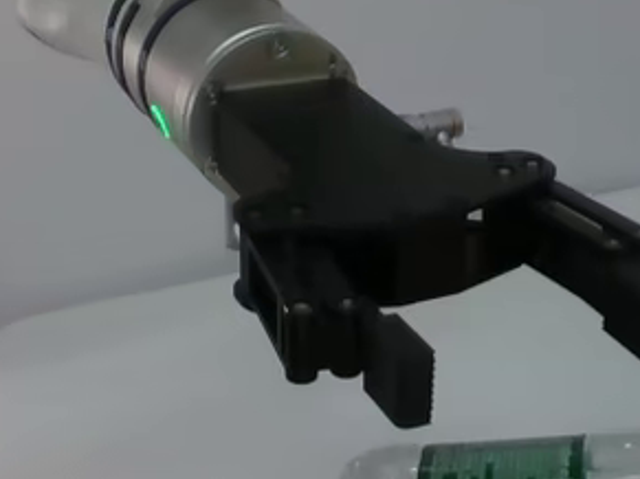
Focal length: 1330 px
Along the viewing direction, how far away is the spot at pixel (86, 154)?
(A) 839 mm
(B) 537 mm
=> (A) 839 mm
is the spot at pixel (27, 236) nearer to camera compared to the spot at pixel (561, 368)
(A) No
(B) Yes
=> (A) No
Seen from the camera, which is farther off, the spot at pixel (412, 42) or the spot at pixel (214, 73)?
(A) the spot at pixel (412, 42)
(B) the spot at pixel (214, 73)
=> (A) the spot at pixel (412, 42)
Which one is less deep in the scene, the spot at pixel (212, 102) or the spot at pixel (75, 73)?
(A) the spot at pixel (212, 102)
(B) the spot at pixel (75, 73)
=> (A) the spot at pixel (212, 102)
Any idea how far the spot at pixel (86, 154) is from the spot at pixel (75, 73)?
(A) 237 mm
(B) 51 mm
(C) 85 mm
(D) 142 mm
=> (B) 51 mm
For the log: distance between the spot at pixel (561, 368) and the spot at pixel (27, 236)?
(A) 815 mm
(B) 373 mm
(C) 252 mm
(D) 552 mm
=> (B) 373 mm
